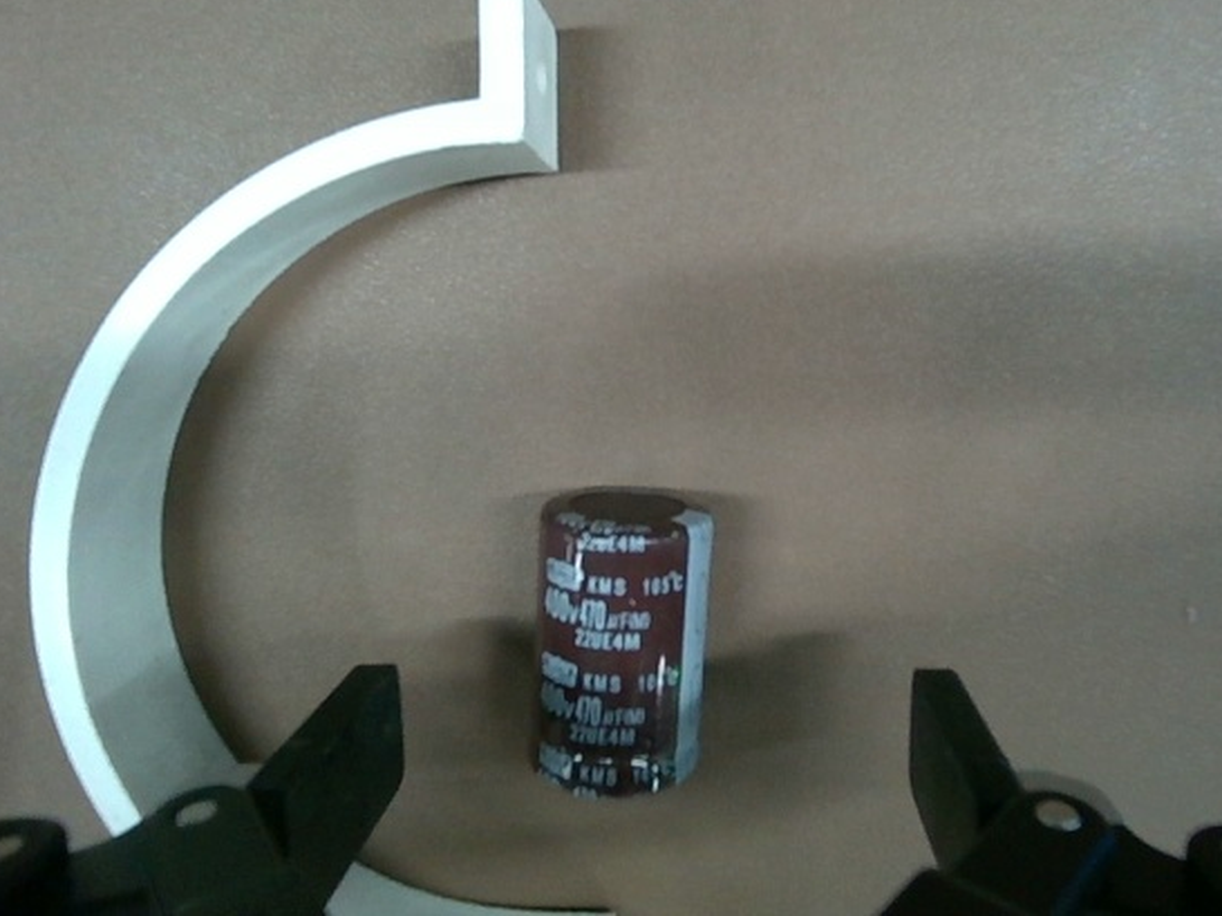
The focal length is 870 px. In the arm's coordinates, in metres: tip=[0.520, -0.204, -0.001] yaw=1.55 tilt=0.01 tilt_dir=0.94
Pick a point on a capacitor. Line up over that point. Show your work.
Capacitor: at (623, 641)
Where the gripper would land: (655, 716)
Gap right in the image ≈ -0.003 m
Gap up in the image ≈ 0.023 m
Image right, in the arm's axes = (cos(yaw), sin(yaw)) = (cos(1.55), sin(1.55)) = (0.021, 1.000)
Image up, in the arm's axes = (-sin(yaw), cos(yaw)) = (-1.000, 0.021)
Move = gap right * image right + gap up * image up = -0.003 * (0.021, 1.000) + 0.023 * (-1.000, 0.021) = (-0.023, -0.003) m
Target = tip + move = (0.520, -0.204) + (-0.023, -0.003) = (0.497, -0.207) m
Length of the move = sqrt((-0.023)^2 + (-0.003)^2) = 0.023 m
Lined up to begin with (within 0.02 m)? 0.023 >= 0.02, so no
